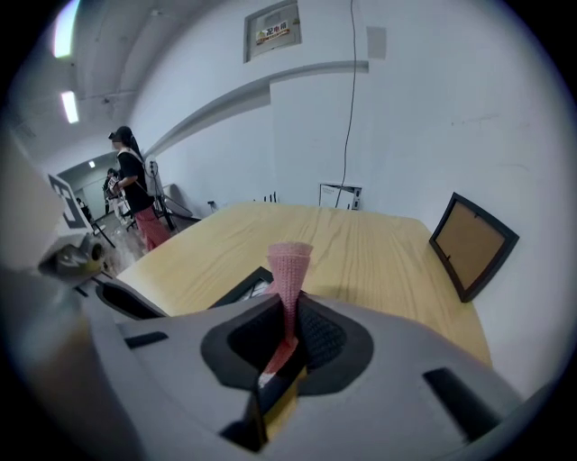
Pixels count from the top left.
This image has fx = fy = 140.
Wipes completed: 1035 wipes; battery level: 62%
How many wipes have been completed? 1035 wipes have been completed.
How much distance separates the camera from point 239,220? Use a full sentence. The camera sees point 239,220 at a depth of 36.0 cm.
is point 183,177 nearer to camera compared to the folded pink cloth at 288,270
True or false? False.
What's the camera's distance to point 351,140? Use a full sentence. The camera is separated from point 351,140 by 73.9 cm.
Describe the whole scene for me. A gripper with black finger pads is holding a piece of pink fabric over a light wooden table. A dark-framed object leans at the right side of the table against a white wall, and another dark frame lies partly hidden behind the gripper. On the left, a person in a dark top, reddish trousers and a cap stands in a long room with ceiling lights.
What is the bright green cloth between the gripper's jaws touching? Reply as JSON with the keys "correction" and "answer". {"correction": "The cloth is pink, not bright green.", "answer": "It is held between the gripper's black finger pads."}
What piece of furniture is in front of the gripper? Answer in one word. Table
